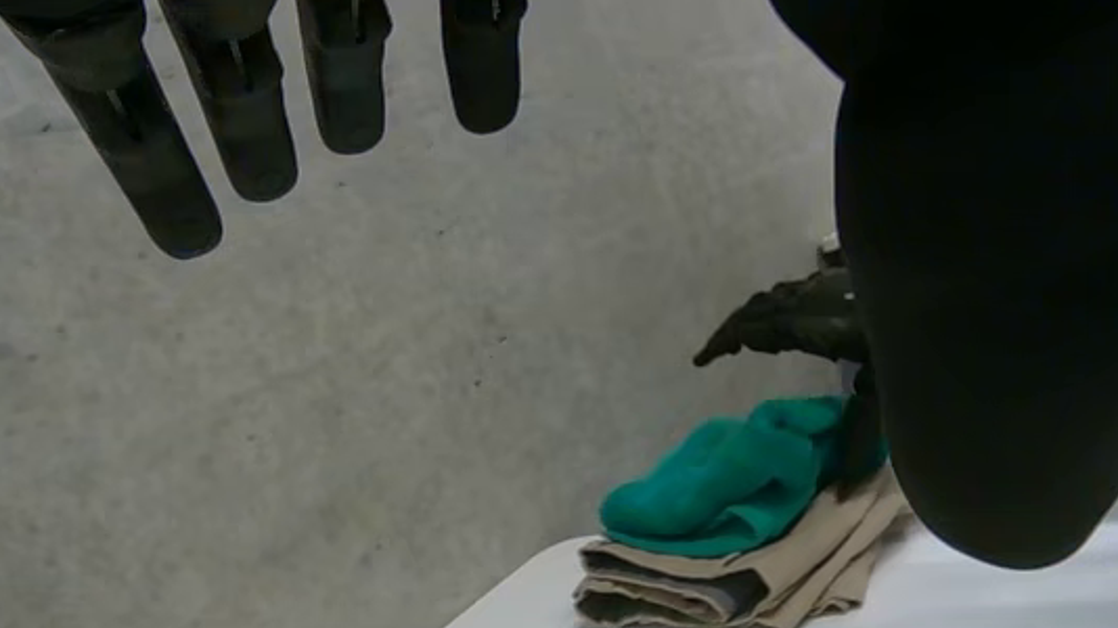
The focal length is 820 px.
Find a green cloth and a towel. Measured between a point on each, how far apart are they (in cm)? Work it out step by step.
Green cloth: at (742, 480), depth ≈ 56.3 cm
Towel: at (765, 591), depth ≈ 56.3 cm
Gap across the image ≈ 7.8 cm
Depth gap = 56.3 - 56.3 = 0.0 cm
Straight-line distance = √(gap across the image² + depth gap²) = √(7.8² + 0.0²) = 7.8 cm
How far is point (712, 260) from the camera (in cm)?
135.4
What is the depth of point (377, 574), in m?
0.818
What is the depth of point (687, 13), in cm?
143.9
